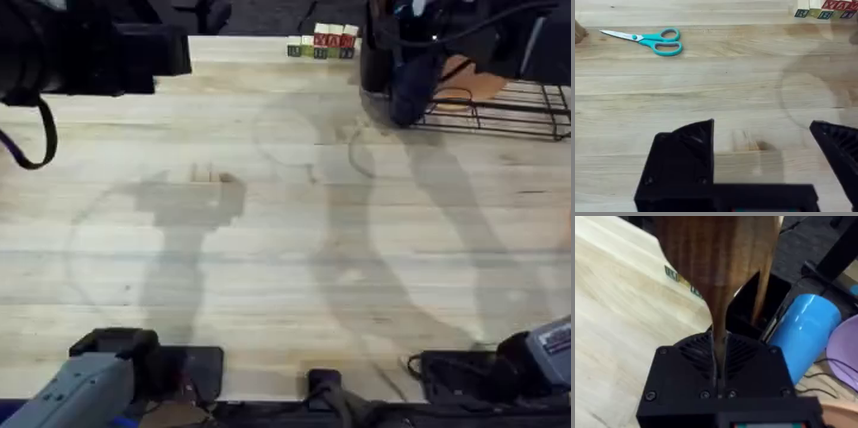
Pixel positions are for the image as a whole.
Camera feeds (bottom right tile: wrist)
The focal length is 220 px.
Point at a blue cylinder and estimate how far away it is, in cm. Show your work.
Location: (804, 334)
Edges: (779, 322), (823, 350)
Size in pixels = √((823 − 779)² + (350 − 322)²) = 52 px
Real size ≈ 7.2 cm
Distance = focal length × real size / size in pixels = 220 × 7.2 / 52 = 30.5 cm
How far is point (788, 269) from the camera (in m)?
1.622
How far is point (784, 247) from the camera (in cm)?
172.2
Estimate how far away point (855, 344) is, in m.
0.320
